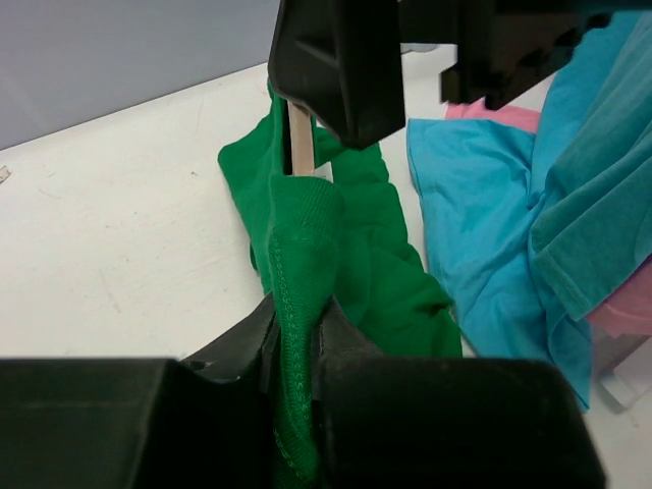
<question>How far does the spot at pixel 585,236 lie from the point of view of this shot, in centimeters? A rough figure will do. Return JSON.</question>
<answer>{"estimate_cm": 28}</answer>
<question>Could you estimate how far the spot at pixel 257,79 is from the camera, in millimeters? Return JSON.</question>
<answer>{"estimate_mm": 616}</answer>
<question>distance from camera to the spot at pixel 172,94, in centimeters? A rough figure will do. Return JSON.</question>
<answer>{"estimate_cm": 61}</answer>
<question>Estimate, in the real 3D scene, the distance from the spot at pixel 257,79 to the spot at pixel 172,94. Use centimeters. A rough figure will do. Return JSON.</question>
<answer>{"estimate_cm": 13}</answer>
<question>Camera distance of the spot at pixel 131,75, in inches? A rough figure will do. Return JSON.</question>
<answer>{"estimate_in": 22}</answer>
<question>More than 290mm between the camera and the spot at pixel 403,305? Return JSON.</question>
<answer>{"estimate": true}</answer>
